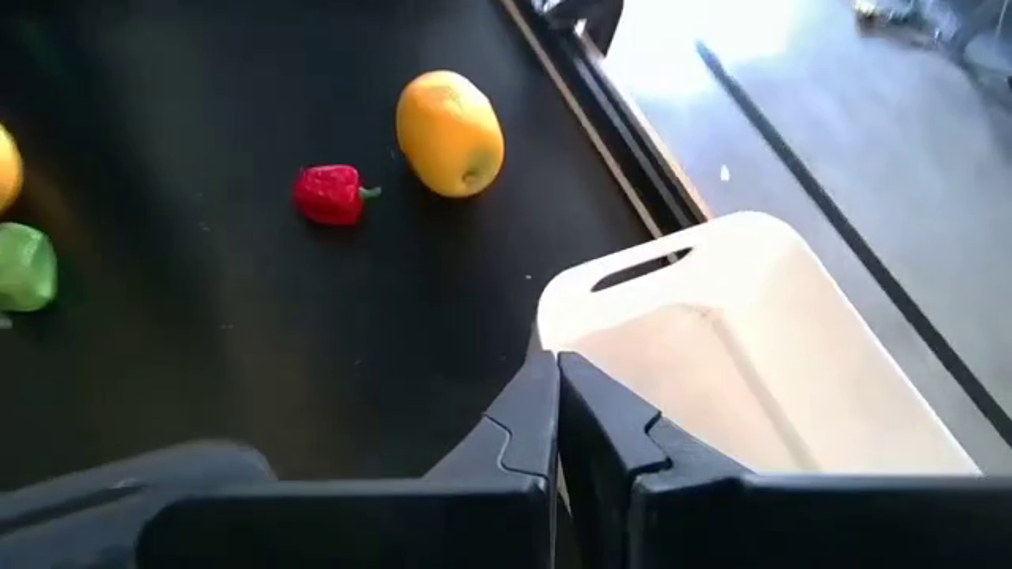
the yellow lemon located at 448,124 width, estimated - 5.4 centimetres.
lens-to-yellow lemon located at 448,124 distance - 27.2 centimetres.
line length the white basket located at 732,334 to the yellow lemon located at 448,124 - 19.4 centimetres.
